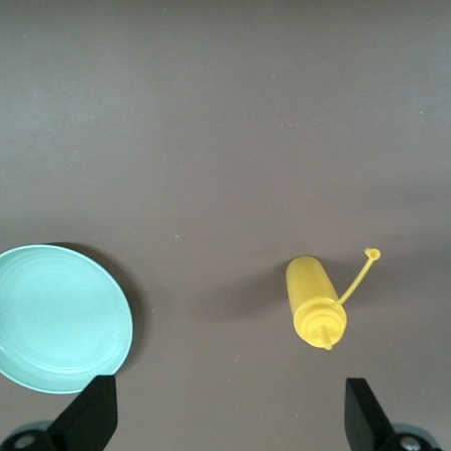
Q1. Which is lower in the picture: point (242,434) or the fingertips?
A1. Point (242,434).

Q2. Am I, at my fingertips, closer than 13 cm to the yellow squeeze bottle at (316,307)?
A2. No.

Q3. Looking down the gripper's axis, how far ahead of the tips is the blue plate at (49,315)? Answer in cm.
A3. 32.3 cm.

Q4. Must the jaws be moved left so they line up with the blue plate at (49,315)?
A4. Yes.

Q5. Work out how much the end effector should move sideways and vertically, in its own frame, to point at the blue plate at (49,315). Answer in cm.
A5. 25.1 cm left, 6.8 cm down.

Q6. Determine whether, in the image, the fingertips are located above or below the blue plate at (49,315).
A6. Below.

